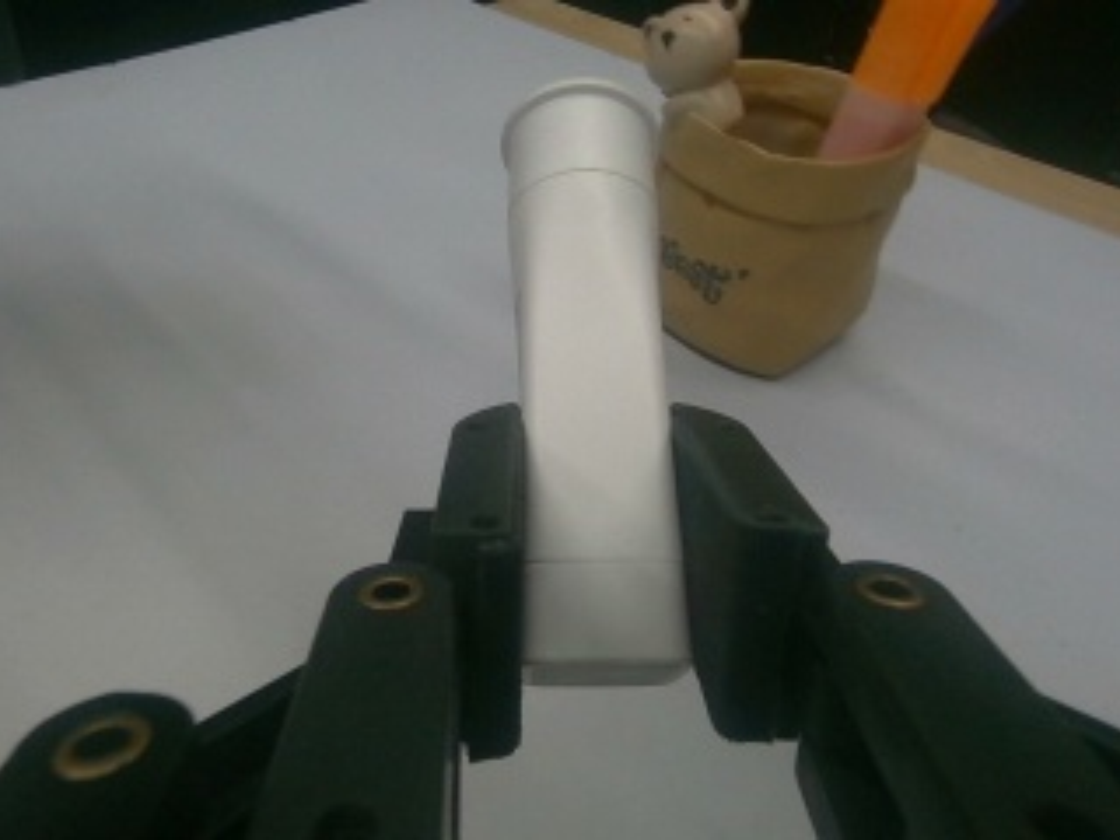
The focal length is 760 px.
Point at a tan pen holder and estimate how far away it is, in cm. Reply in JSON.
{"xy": [775, 218], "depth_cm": 21.6}
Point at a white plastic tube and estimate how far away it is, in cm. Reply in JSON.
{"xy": [607, 603], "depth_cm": 7.7}
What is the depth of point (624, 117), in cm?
10.4
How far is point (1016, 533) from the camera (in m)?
0.209
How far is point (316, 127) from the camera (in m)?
0.402
